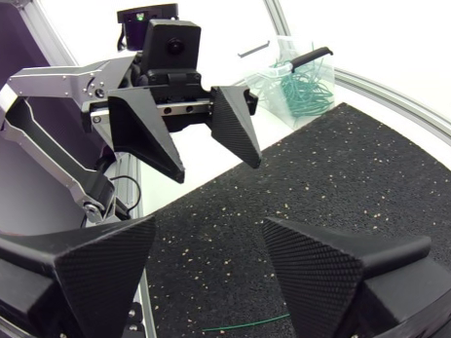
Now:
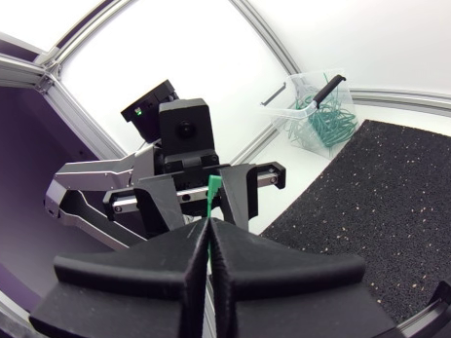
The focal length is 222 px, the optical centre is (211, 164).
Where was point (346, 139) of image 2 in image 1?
[316, 115]
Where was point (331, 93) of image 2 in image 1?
[313, 64]
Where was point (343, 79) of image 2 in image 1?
[329, 53]
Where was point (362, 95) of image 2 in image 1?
[347, 78]
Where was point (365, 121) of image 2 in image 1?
[342, 103]
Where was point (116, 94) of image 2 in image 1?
[91, 17]
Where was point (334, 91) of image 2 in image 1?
[317, 63]
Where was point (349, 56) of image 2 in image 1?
[345, 36]
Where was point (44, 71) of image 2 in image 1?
out of view
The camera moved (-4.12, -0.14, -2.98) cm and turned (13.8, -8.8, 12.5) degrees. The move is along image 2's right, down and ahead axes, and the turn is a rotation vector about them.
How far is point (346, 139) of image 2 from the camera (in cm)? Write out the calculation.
In image 1: (316, 115)
Lens distortion: too large to triangulate
Estimated depth ~ 50.5 cm
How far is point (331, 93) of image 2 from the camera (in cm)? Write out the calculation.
In image 1: (313, 64)
Lens distortion: too large to triangulate
Estimated depth ~ 47.0 cm
